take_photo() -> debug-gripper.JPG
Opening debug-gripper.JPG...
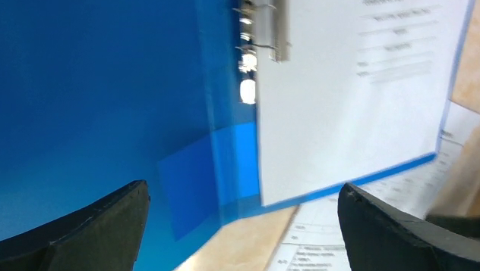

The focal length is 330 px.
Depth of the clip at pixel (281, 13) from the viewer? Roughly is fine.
8 inches
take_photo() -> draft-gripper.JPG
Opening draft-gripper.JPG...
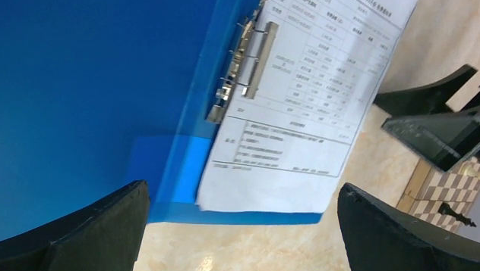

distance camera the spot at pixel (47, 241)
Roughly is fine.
3 inches
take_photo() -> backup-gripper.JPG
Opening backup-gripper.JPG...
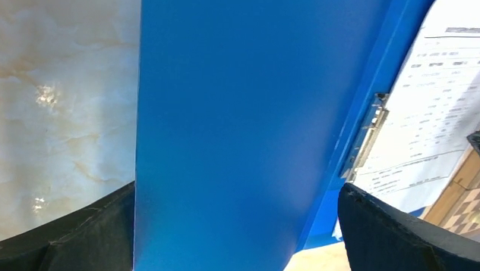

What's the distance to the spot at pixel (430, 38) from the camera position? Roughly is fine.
12 inches
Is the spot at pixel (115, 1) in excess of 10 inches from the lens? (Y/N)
N
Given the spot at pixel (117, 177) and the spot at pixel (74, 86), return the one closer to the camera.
the spot at pixel (74, 86)
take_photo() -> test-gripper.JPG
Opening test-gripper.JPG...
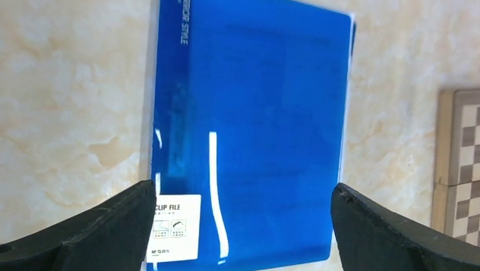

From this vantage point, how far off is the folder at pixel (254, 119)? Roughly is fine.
15 inches
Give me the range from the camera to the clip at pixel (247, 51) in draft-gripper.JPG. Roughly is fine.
12 inches
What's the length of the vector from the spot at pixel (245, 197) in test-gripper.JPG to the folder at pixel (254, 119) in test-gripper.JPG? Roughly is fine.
4 inches
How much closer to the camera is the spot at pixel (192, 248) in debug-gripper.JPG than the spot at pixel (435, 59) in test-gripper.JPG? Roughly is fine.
8 inches
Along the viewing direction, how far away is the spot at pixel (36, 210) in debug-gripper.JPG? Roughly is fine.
9 inches
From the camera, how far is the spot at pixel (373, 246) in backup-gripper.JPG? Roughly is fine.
4 inches
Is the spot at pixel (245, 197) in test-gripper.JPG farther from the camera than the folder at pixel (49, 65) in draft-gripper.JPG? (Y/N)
Y
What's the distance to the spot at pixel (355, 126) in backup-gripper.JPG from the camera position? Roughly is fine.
12 inches
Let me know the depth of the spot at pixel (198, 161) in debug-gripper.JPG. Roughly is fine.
10 inches
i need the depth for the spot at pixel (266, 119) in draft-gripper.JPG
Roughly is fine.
14 inches
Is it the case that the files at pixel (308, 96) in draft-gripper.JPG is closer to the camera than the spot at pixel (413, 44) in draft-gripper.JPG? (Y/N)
Y
